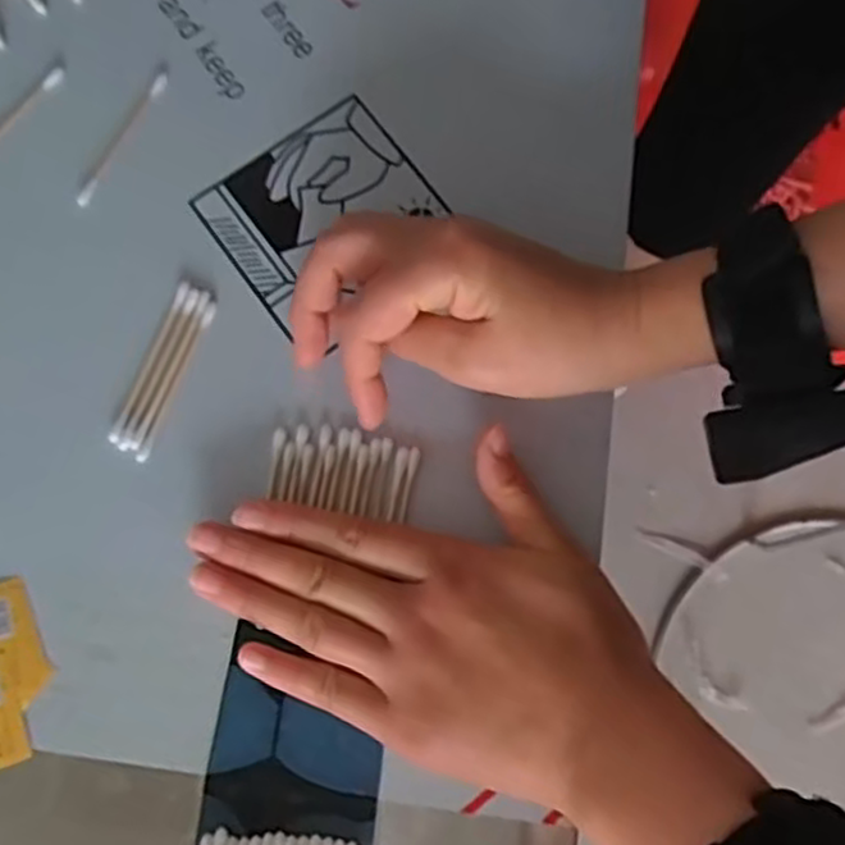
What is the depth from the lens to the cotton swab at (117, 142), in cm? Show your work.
Opposite edges: (167, 68), (76, 203)
True size across the line of sight ≈ 7.1 cm
Size in the image = √((167 − 76)² + (203 − 68)²) = 163 px
Focal length ≈ 880 px
Depth = focal length × true size ÷ size in the image = 880 × 7.1 ÷ 163 = 38.3 cm
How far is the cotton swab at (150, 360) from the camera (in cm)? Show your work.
Opposite edges: (185, 281), (119, 450)
True size across the line of sight ≈ 7.3 cm
Size in the image = √((185 − 119)² + (450 − 281)²) = 181 px
Depth = focal length × true size ÷ size in the image = 880 × 7.3 ÷ 181 = 35.5 cm
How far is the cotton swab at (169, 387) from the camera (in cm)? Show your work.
Opposite edges: (210, 299), (135, 458)
True size across the line of sight ≈ 7.0 cm
Size in the image = √((210 − 135)² + (458 − 299)²) = 176 px
Depth = focal length × true size ÷ size in the image = 880 × 7.0 ÷ 176 = 35.0 cm
